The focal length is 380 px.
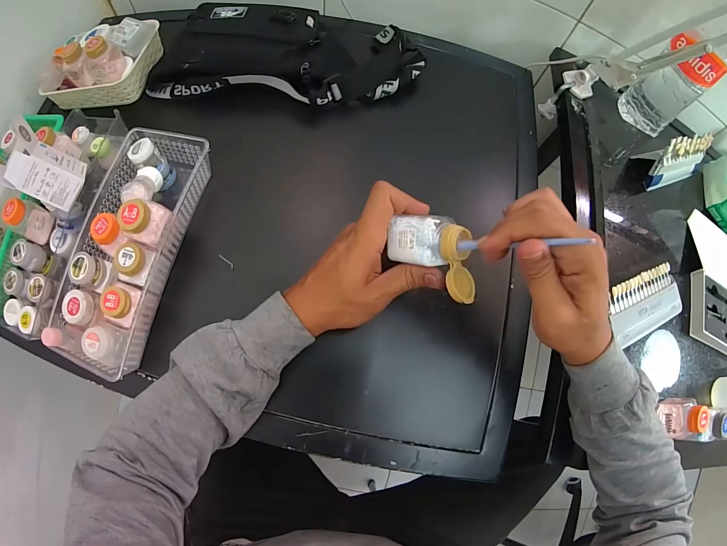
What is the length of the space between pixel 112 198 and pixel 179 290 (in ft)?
0.449

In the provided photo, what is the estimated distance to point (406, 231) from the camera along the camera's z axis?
0.303 meters

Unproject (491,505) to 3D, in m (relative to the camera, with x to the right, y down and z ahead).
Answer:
(0.203, 0.352, 0.472)

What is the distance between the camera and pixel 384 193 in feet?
0.971

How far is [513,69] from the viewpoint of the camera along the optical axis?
514 mm

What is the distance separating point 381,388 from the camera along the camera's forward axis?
1.215ft

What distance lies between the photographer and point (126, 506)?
20.7cm

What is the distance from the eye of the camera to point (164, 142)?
372 mm

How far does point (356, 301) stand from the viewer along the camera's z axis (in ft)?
1.019

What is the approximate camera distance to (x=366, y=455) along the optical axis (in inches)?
13.82

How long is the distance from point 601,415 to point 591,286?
124mm

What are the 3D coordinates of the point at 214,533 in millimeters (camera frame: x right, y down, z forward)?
(-202, 357, 395)

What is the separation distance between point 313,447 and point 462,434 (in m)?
0.159

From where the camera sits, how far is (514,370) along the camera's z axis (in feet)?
1.274

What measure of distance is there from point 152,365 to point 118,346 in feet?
0.255

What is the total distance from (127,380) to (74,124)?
34.3cm

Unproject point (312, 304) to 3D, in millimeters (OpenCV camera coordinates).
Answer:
(-43, 26, 314)

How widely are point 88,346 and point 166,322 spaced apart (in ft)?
0.365
